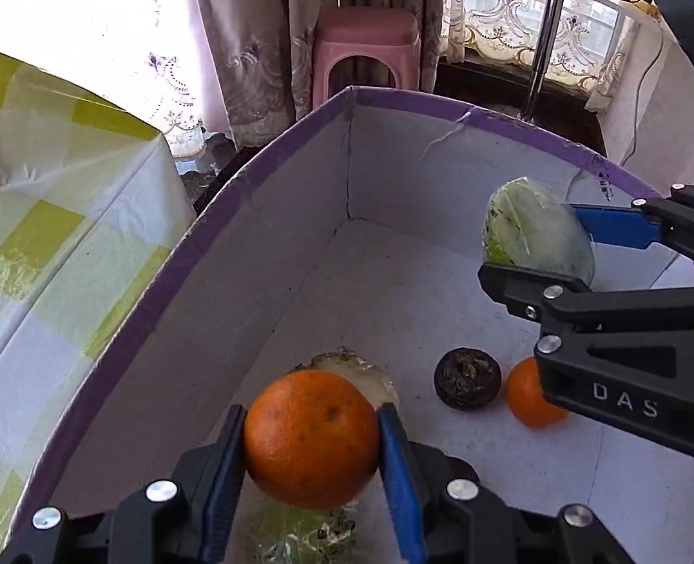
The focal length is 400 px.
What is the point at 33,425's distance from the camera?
4.17 inches

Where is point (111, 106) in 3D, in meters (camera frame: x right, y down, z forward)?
(-0.132, -0.106, 0.184)

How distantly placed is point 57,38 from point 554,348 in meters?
0.918

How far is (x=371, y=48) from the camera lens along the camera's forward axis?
2.997ft

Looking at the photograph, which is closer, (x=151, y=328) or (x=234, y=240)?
(x=151, y=328)

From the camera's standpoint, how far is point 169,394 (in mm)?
160

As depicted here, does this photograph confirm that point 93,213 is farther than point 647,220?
Yes

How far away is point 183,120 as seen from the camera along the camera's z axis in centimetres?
98.8

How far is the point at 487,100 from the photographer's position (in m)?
1.494

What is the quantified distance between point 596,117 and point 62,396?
1915 mm

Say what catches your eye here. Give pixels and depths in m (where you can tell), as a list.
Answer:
- pale wrapped fruit [368,375]: 0.204 m
- pink stool [368,53]: 0.926 m
- film-wrapped green fruit [303,549]
- dark round fruit [468,378]: 0.215 m
- box [252,178]: 0.177 m

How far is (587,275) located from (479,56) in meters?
1.729

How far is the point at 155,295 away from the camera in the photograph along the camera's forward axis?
13.7 centimetres

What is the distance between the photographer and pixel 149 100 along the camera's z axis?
2.827ft

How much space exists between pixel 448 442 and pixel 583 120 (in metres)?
1.775

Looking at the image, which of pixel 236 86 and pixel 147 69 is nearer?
pixel 147 69

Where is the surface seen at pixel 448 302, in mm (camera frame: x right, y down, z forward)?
(69, 13, 266)

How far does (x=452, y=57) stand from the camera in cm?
141.7
